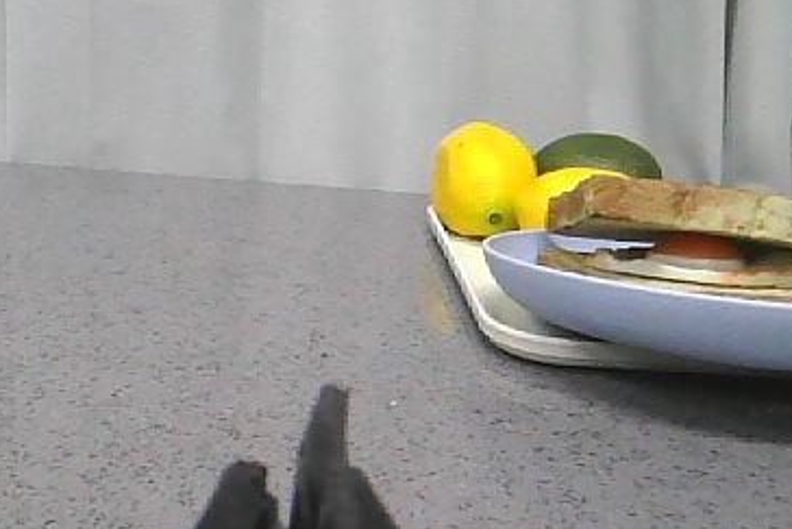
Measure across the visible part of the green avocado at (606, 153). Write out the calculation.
Real size ≈ 6.8 cm
Edge pixels: (538, 151), (653, 156)
Size in the image = sqrt((653 - 538)^2 + (156 - 151)^2) = 115 px
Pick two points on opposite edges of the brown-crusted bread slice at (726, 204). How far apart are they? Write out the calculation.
Real size ≈ 2.2 cm
Edge pixels: (723, 237), (729, 185)
Size in the image = sqrt((729 - 723)^2 + (237 - 185)^2) = 52 px
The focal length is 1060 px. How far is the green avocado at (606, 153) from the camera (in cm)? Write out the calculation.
Depth = focal length * real size / size in the image = 1060 * 6.8 / 115 = 62.7 cm
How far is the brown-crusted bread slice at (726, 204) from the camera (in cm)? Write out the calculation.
Depth = focal length * real size / size in the image = 1060 * 2.2 / 52 = 44.8 cm
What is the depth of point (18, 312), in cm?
49.4
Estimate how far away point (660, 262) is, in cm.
46.5
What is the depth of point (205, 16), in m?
0.75
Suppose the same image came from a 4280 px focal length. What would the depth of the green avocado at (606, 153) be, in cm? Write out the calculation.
Depth = focal length * real size / size in the image = 4280 * 6.8 / 115 = 253.1 cm
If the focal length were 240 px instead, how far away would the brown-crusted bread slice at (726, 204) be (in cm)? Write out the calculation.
Depth = focal length * real size / size in the image = 240 * 2.2 / 52 = 10.2 cm
